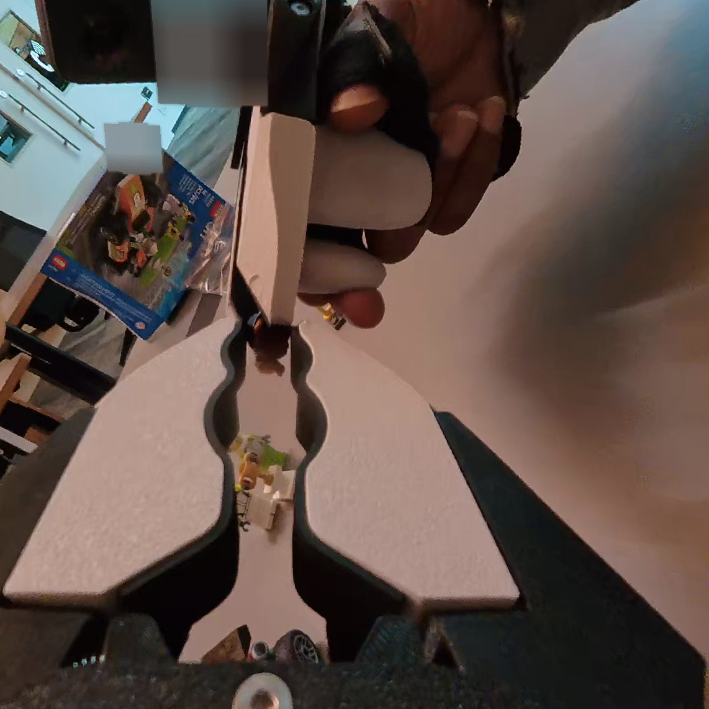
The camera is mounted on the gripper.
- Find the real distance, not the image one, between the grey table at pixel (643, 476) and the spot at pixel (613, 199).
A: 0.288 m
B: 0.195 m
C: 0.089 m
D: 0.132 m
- D
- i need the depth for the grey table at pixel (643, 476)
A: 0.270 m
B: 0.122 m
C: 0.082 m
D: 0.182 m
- D
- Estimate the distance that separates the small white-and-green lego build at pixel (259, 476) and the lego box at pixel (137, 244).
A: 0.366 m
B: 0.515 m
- A
